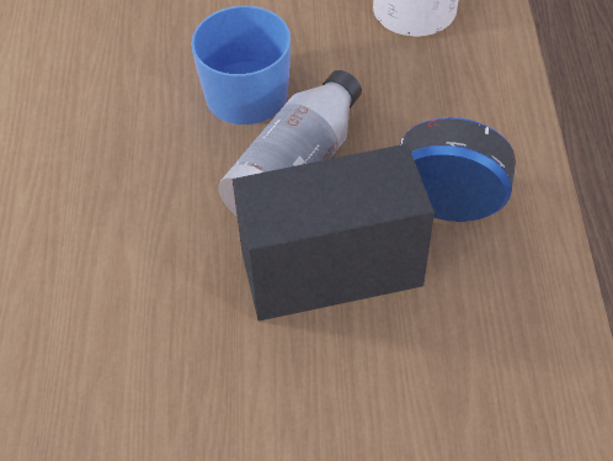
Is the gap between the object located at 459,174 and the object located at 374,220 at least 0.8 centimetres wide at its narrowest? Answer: no
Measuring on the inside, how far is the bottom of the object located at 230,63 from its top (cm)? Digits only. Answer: 5.8
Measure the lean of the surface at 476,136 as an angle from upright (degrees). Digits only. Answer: 74
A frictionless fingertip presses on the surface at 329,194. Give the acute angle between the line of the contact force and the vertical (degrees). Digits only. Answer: 0
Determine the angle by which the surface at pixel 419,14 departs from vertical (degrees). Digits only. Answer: 0
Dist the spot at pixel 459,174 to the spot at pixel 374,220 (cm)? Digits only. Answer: 9.3
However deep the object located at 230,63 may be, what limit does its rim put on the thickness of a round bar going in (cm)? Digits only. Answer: 7.5
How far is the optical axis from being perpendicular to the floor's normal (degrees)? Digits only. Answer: 55
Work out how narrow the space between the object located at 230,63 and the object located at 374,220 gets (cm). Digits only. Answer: 12.0
